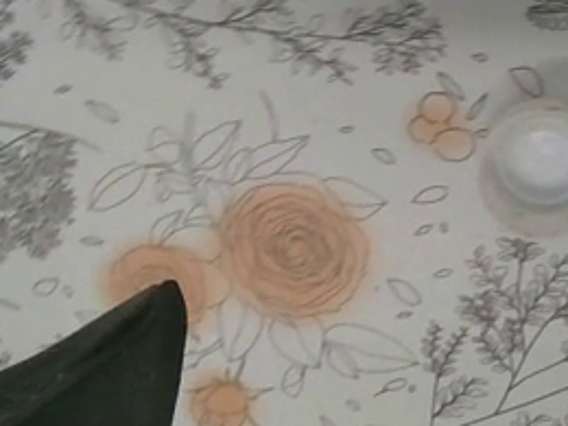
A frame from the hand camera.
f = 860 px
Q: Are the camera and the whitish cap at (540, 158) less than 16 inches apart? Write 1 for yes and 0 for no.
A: 1
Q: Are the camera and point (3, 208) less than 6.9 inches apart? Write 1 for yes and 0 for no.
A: 0
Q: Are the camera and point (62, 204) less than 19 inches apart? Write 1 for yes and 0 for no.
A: 1
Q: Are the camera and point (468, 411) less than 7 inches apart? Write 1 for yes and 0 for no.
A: 0
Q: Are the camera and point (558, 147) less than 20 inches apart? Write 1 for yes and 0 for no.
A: 1
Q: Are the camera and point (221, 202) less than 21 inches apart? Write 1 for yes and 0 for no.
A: 1
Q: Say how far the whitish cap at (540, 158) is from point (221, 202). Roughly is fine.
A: 3 inches.
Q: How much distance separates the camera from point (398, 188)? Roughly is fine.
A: 8 inches.
